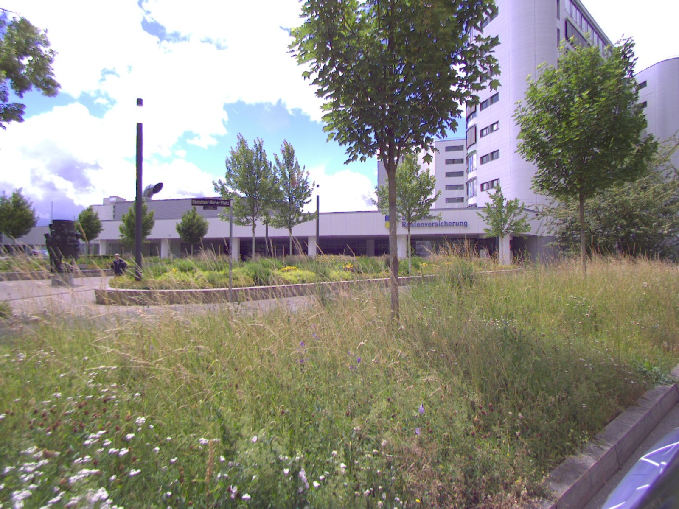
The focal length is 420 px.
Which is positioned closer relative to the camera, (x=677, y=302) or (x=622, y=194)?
(x=677, y=302)

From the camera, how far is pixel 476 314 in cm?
631

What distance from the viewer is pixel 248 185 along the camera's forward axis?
19.6m

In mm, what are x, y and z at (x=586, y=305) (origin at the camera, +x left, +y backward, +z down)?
(-3950, -7016, 790)

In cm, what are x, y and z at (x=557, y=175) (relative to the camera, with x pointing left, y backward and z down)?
(-621, -1238, -217)

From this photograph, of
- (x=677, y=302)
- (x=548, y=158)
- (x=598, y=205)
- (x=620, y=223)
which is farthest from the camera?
(x=598, y=205)

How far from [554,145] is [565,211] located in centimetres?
775

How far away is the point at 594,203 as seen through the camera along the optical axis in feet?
61.3

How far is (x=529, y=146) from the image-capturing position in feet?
39.8

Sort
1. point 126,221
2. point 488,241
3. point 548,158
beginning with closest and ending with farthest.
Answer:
point 548,158 → point 126,221 → point 488,241

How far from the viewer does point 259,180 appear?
63.6 feet

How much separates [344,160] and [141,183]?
31.4 ft

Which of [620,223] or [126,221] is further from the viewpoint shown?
[126,221]

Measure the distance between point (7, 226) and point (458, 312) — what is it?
34.5 meters

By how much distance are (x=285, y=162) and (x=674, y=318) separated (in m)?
18.9

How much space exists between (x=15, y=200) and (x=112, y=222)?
23895 millimetres

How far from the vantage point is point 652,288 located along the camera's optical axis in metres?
8.17

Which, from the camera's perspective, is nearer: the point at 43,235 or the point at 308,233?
the point at 43,235

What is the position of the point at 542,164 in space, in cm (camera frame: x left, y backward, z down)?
(-570, -1220, -245)

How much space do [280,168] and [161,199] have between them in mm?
44806

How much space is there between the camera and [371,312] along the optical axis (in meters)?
6.74

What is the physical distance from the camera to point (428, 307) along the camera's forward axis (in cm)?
700

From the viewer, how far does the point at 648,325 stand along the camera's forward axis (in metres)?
6.68
